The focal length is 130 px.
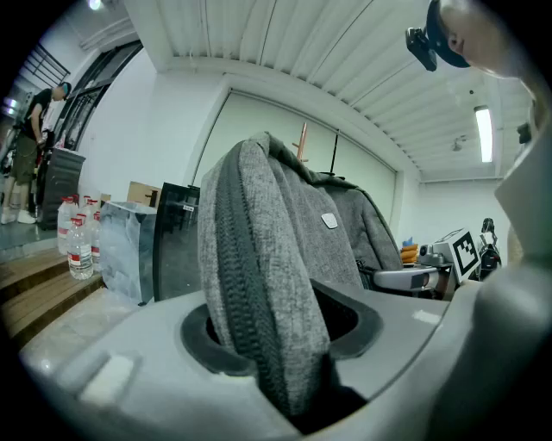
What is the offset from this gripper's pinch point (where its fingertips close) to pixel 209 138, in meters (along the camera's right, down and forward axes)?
(-0.841, -1.048, 1.237)

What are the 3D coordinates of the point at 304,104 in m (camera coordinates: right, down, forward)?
(0.380, -1.601, 1.454)

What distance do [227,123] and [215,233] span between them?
1893 millimetres

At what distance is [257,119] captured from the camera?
1465 mm

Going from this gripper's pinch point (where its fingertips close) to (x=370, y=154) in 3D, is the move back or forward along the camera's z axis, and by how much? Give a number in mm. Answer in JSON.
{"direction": "forward", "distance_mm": 1862}

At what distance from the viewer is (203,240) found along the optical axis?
2.59 inches

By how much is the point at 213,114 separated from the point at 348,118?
1917 millimetres

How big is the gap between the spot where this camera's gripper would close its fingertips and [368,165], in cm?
268.5

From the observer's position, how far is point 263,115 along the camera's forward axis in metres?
1.480

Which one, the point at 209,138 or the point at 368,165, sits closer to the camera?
the point at 209,138

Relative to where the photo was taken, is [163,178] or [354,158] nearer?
[163,178]

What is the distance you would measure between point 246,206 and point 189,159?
1532mm

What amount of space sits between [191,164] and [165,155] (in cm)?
32.4

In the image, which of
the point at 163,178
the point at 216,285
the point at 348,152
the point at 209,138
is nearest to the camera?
the point at 216,285

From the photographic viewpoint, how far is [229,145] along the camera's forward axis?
55.78 inches

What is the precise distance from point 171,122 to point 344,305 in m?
1.955

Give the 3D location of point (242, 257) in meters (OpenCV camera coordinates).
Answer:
(-0.017, 0.019, 0.063)

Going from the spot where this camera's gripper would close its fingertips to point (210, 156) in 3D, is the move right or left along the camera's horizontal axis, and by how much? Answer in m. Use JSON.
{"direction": "left", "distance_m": 0.799}

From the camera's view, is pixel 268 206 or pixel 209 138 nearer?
pixel 268 206

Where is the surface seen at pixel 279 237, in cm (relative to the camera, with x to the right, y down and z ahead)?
(0.1, 1.0, 6.6)

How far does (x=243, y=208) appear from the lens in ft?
0.223

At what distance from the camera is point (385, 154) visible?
75.25 inches

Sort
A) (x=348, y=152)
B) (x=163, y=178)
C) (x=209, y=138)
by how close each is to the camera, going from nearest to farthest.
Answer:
(x=163, y=178), (x=209, y=138), (x=348, y=152)

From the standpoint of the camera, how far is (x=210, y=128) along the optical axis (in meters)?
1.312

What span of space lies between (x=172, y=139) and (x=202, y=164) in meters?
0.455

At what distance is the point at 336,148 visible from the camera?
1778 millimetres

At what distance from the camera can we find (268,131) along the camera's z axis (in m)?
1.513
